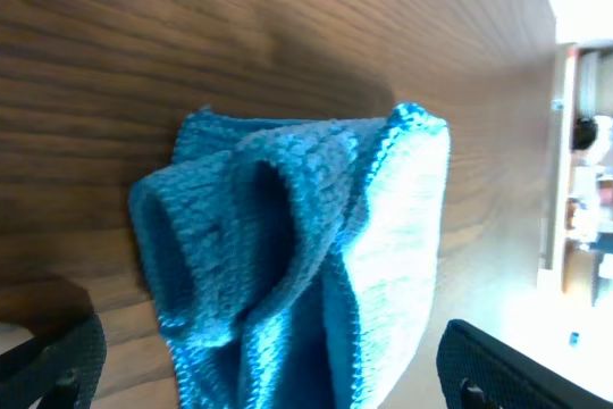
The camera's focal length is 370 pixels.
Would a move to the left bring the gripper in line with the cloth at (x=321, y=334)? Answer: no
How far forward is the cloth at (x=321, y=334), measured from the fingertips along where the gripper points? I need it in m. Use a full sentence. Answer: The forward offset of the cloth at (x=321, y=334) from the gripper's fingertips along the gripper's axis is 0.012 m.
